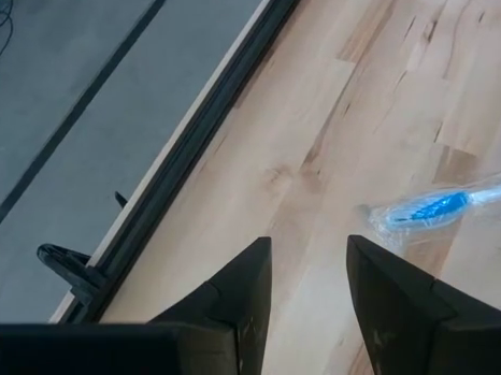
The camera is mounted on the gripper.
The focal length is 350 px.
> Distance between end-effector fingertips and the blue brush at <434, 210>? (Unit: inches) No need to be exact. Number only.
2
